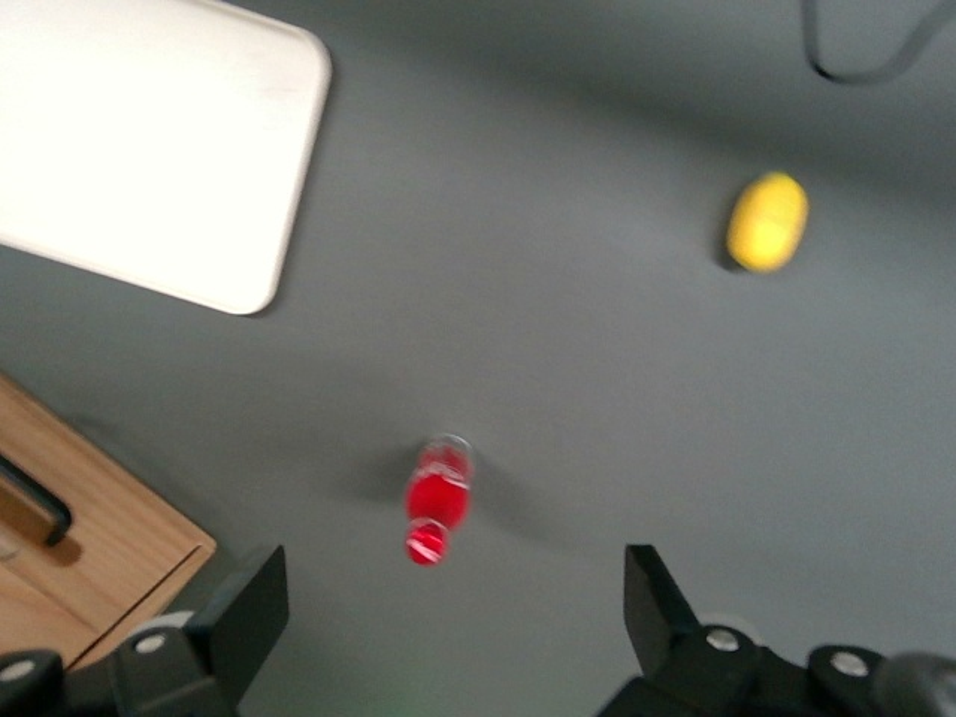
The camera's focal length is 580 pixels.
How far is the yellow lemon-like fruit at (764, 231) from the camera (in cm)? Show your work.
True span ≈ 9.1 cm
Opposite edges: (752, 271), (784, 173)
Span in the image = √((784 - 752)² + (271 - 173)²) = 103 px
Distance = focal length × true span / span in the image = 580 × 9.1 / 103 = 51.2 cm
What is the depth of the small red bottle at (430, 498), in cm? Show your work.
True span ≈ 5.5 cm
Opposite edges: (406, 495), (468, 504)
Span in the image = √((468 - 406)² + (504 - 495)²) = 63 px
Distance = focal length × true span / span in the image = 580 × 5.5 / 63 = 50.6 cm
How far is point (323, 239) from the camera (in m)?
0.556
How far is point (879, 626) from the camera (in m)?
0.636
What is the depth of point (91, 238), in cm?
55.3
